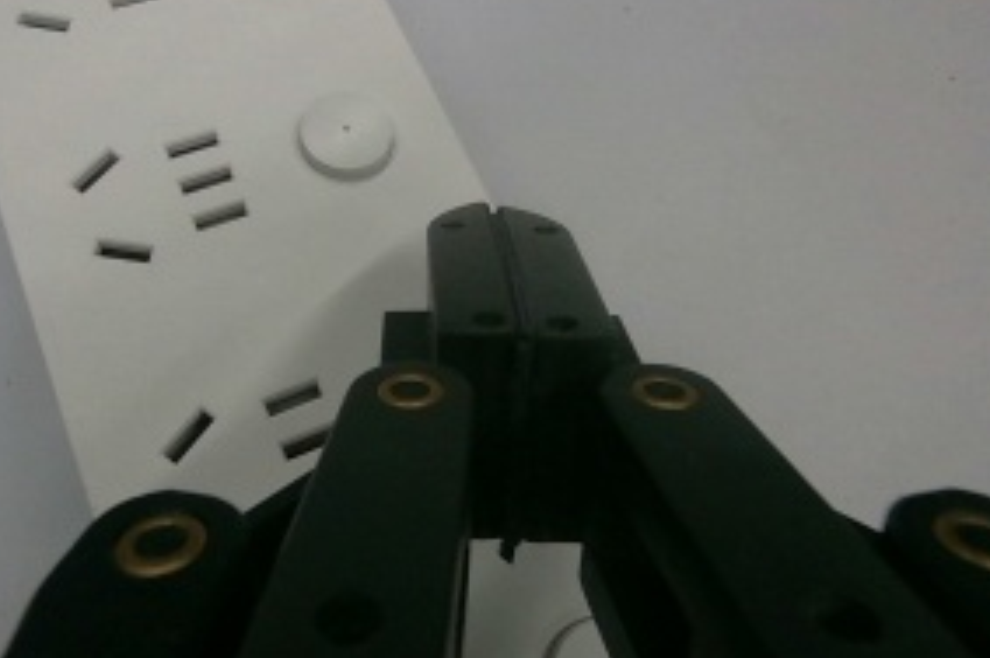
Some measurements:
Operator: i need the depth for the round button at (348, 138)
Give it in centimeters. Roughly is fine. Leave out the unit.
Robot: 12
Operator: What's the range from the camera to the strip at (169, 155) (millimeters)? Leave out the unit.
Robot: 114
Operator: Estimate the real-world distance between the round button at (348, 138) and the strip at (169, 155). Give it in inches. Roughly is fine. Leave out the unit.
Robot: 1
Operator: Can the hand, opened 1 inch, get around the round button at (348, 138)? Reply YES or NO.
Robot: YES
